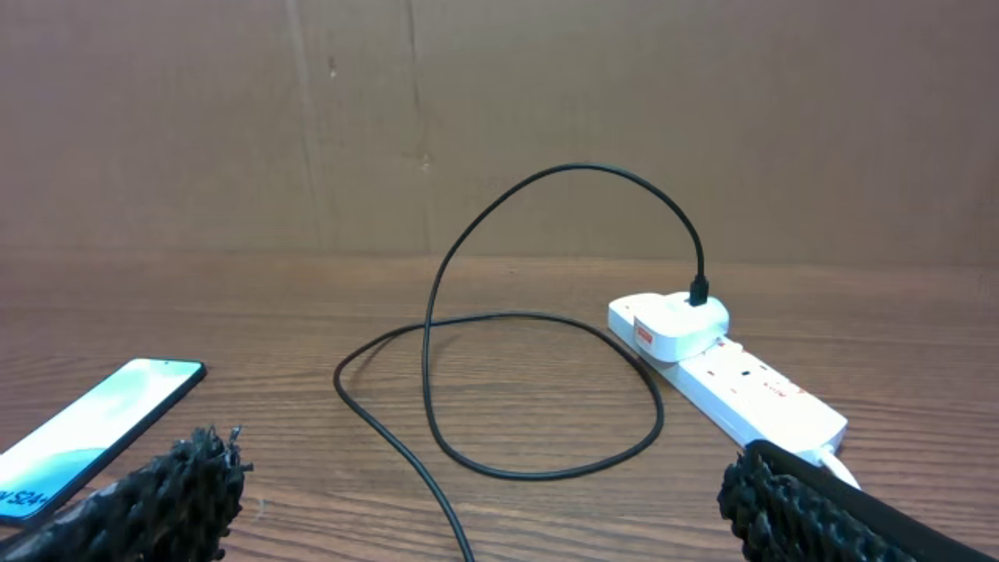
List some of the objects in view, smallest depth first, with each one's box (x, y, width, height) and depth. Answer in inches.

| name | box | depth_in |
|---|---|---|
| smartphone | [0, 359, 206, 166] | 13.1 |
| white power adapter | [609, 292, 250, 197] | 13.4 |

